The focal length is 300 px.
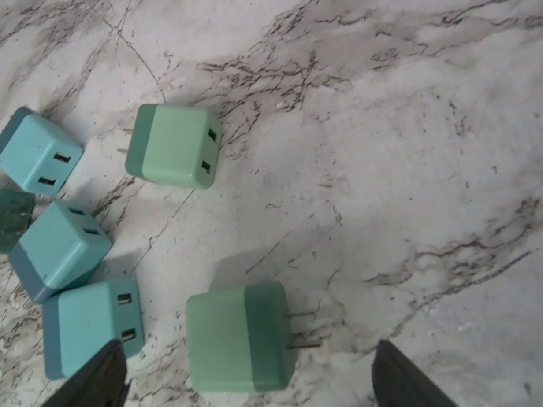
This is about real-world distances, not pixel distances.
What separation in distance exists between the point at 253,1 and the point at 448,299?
0.643 feet

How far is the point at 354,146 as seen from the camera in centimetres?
16.2

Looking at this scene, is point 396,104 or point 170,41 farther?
point 170,41

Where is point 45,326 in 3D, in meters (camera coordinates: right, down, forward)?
(-0.125, 0.063, 0.157)

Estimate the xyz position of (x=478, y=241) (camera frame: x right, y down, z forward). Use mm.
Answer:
(94, 16, 143)

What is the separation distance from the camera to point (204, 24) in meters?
0.20

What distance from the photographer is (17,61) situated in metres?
0.24

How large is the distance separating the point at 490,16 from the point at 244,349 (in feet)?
0.65

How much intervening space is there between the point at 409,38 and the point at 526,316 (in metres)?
0.14

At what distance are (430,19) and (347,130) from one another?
0.07m

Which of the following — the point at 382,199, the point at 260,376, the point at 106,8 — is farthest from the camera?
the point at 106,8

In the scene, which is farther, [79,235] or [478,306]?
[79,235]

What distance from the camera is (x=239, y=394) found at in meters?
0.16

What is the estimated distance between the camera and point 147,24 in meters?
0.21

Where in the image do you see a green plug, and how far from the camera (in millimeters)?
(239,337), 135 millimeters

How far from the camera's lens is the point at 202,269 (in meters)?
0.17

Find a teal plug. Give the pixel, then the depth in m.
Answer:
(92, 326), 0.152 m

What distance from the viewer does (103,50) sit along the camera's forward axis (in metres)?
0.21

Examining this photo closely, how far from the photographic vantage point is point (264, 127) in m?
0.17
